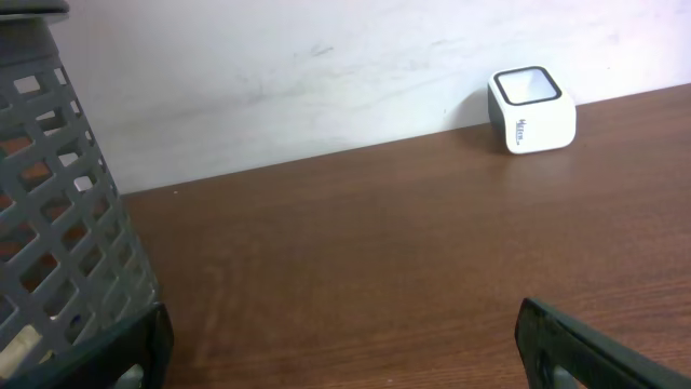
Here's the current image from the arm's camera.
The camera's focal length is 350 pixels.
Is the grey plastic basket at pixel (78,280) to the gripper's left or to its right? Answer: left
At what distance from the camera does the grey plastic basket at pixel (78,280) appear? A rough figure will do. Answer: 230 mm
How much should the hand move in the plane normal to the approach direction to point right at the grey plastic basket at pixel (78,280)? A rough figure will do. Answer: 178 mm left and 80 mm down
